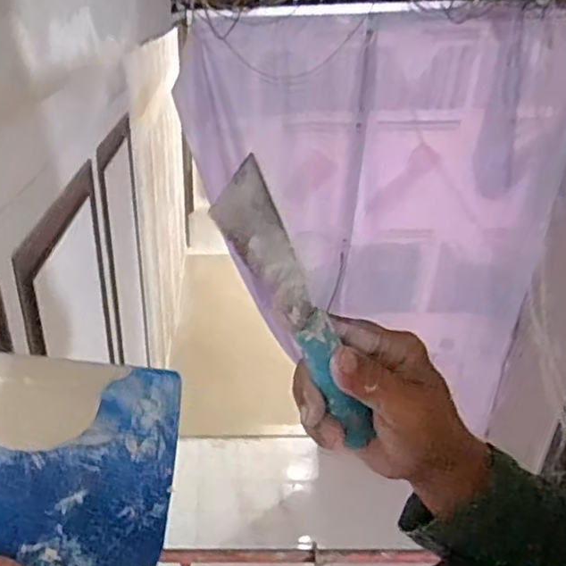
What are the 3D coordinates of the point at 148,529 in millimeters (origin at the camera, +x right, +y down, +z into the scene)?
(-70, 129, 287)

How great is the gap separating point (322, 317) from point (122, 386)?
11.7 cm

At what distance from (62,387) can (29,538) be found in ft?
0.239

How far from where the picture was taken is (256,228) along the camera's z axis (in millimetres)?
300

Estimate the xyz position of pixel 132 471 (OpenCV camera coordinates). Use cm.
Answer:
(-7.9, 9.9, 29.1)

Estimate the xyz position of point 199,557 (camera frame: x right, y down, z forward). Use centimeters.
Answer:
(-24.2, 80.6, 161.7)

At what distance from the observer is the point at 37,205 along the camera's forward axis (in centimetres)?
154.7

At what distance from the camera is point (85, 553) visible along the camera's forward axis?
258mm

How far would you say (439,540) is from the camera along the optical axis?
1.321 feet

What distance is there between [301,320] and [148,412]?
0.317 feet

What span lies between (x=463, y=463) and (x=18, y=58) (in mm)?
506

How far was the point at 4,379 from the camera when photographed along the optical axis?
0.255 m

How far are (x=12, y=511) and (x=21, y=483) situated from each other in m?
0.013

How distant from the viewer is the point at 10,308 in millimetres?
1210

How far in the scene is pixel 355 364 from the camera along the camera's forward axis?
0.341 metres

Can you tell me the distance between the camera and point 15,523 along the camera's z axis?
24.0 cm

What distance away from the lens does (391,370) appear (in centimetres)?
35.6

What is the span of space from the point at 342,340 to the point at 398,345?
0.035m
